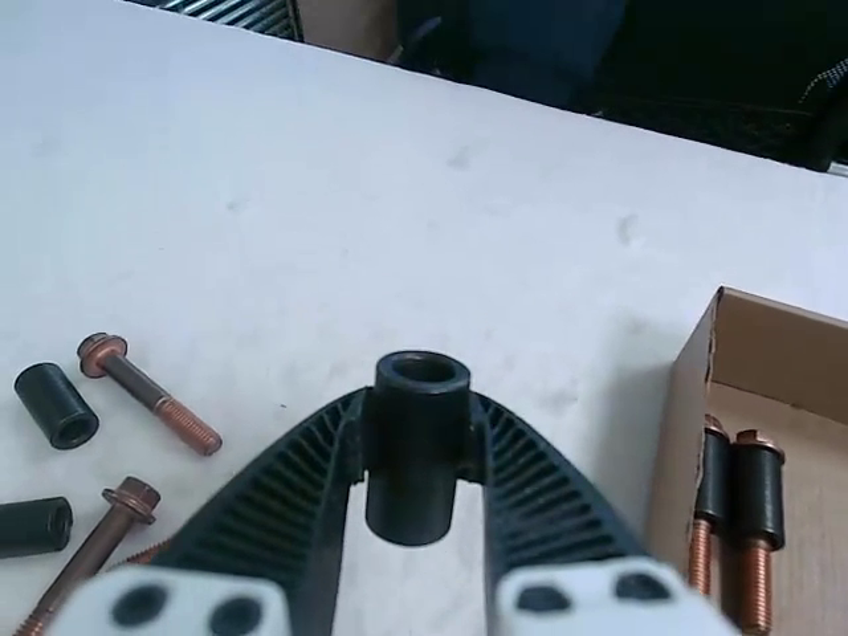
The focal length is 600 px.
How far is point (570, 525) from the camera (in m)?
0.090
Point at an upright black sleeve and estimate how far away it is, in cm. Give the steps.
Position in the image: (418, 452)
Edges: (424, 351), (424, 545)
Apparent size = 545 − 351 = 194 px
True size ≈ 4.1 cm
Distance = focal length × true size / apparent size = 600 × 4.1 / 194 = 12.7 cm
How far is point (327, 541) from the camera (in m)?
0.097
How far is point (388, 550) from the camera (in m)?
0.219
